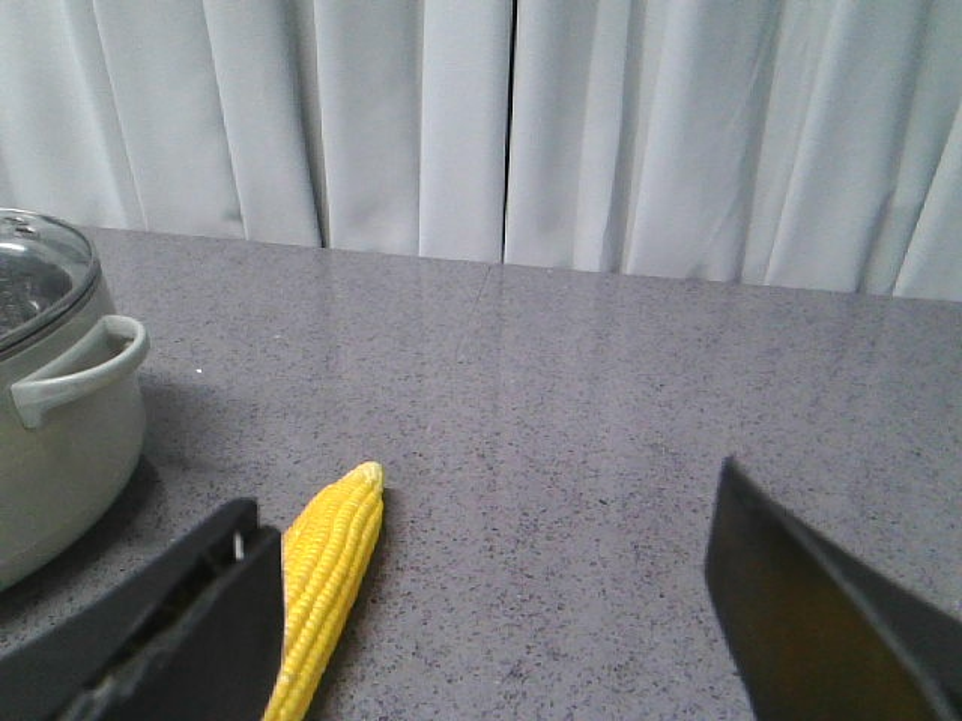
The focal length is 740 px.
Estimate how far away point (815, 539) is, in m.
0.09
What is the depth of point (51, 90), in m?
0.77
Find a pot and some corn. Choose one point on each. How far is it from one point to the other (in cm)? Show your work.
Pot: pixel (71, 353), depth ~ 36.3 cm
Corn: pixel (328, 544), depth ~ 36.3 cm
Gap across the image ~ 15.6 cm
Depth gap = 36.3 - 36.3 = 0.0 cm
Distance = sqrt(gap across the image**2 + depth gap**2) = sqrt(15.6**2 + 0.0**2) = 15.6 cm
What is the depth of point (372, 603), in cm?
38.7
